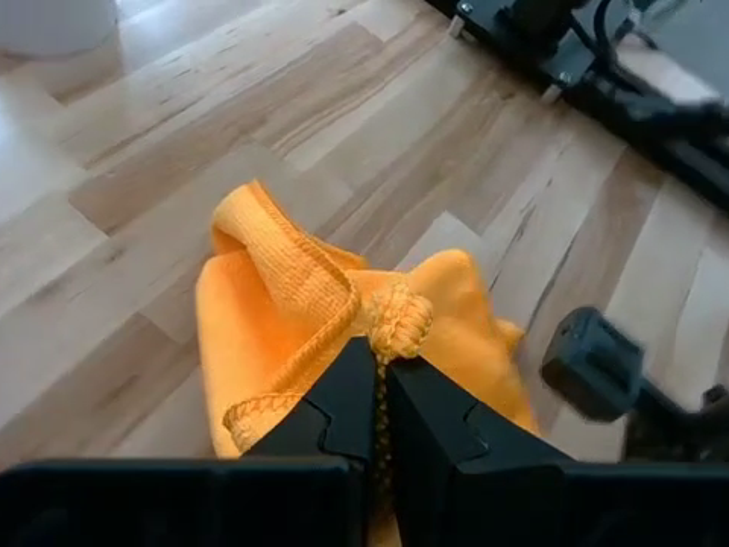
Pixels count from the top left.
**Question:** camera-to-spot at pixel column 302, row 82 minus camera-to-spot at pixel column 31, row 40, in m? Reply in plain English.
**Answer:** 0.076 m farther.

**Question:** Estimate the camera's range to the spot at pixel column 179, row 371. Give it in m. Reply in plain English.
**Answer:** Close to 0.250 m.

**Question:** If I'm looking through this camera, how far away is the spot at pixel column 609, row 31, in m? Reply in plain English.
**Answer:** It's about 0.468 m away.

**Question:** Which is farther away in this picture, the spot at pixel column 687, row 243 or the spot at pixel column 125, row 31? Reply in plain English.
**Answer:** The spot at pixel column 687, row 243.

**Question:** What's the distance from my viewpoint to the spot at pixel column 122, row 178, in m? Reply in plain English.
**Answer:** It's 0.294 m away.

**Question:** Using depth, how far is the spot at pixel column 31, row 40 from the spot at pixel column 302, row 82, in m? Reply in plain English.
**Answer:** Somewhere around 0.185 m.

